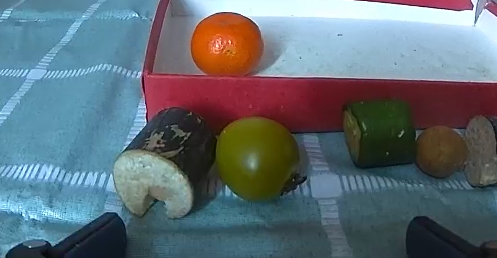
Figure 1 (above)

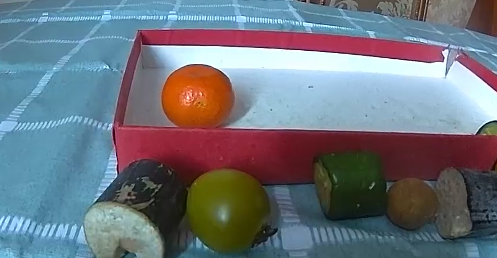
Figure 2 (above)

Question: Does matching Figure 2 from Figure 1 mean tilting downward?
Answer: No.

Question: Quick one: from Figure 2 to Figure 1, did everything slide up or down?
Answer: Up.

